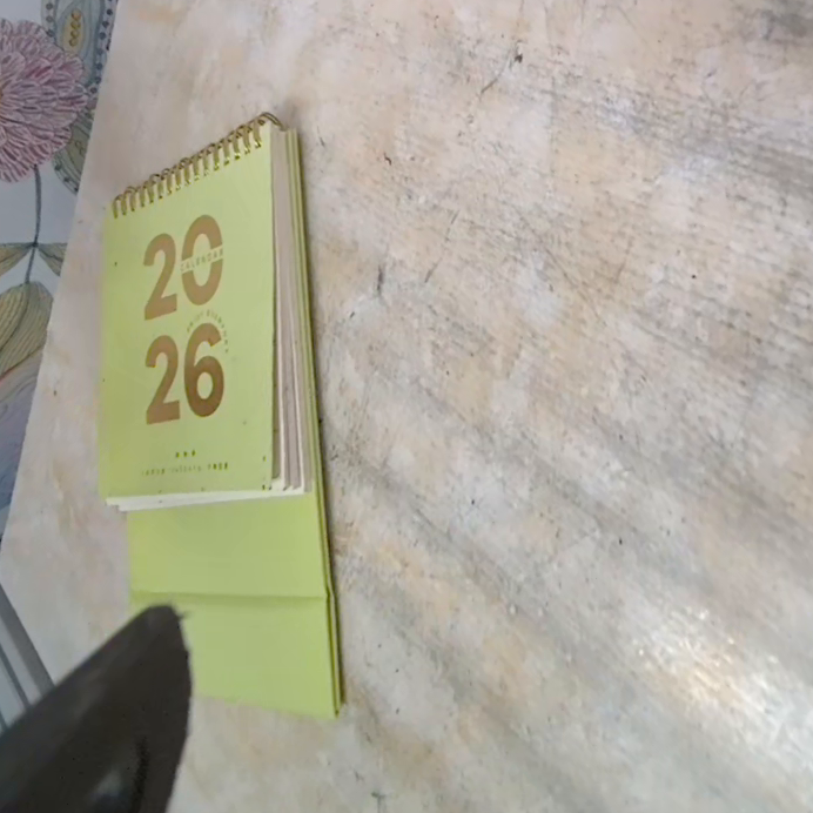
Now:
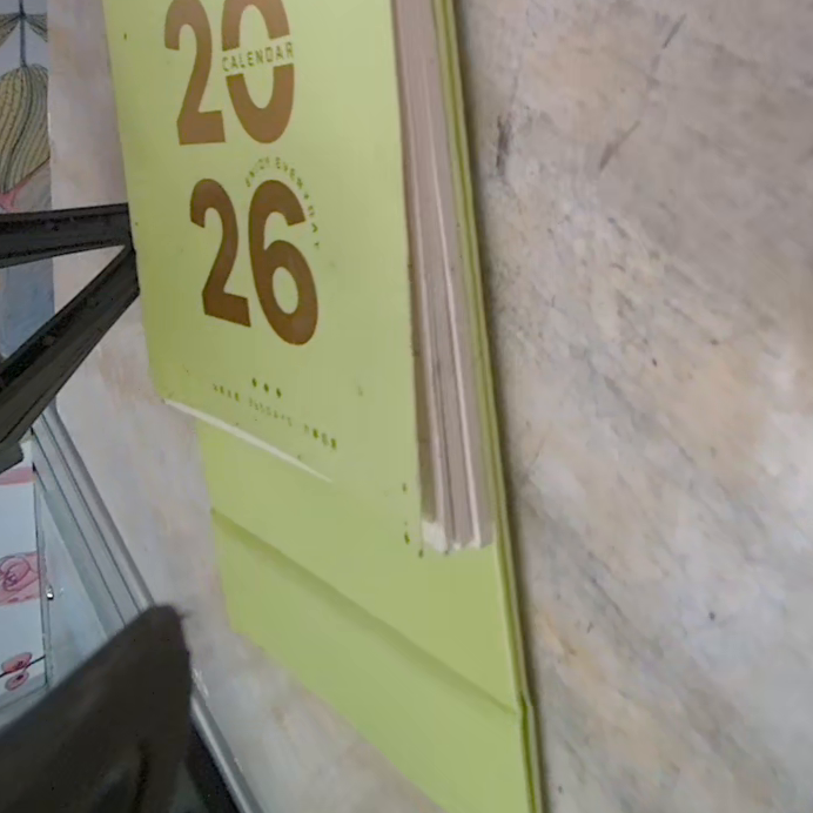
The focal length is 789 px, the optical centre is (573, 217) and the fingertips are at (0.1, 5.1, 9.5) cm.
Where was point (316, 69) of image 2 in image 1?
[234, 260]
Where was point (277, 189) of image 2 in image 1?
[206, 328]
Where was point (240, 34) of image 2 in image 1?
[193, 250]
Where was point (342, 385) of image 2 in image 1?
[234, 425]
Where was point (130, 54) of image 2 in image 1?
[117, 273]
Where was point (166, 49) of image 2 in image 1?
[144, 266]
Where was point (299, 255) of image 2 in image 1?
[215, 361]
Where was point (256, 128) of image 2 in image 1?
[197, 297]
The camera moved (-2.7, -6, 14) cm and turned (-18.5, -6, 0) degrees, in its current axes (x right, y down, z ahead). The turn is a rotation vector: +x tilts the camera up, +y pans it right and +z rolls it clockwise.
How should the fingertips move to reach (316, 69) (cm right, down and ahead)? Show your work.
In image 1: (234, 260)
Lens distortion: small, but non-square pixels can throw off triangulation
Estimated depth ≈ 15.7 cm
Right of the camera ≈ -5.1 cm
Down from the camera ≈ -2.7 cm
Offset = (right, down, depth) - fingertips = (-5.1, -2.7, 15.7) - (0.1, 5.1, 9.5) = (-5.2, -7.8, 6.2) cm
Would closing now pinch that exact spot? no
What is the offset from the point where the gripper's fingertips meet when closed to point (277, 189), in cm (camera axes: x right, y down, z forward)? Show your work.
In image 1: (206, 328)
Lens distortion: small, but non-square pixels can throw off triangulation
Estimated depth ≈ 17.5 cm
Right of the camera = (x - centre x) * depth / focal length = (277 - 573) * 17.5 / 789 = -6.6 cm
Down from the camera = (y - centre y) * depth / focal length = (189 - 217) * 17.5 / 789 = -0.6 cm
Offset = (right, down, depth) - fingertips = (-6.6, -0.6, 17.5) - (0.1, 5.1, 9.5) = (-6.7, -5.7, 8.0) cm
Would closing now pinch that exact spot? no
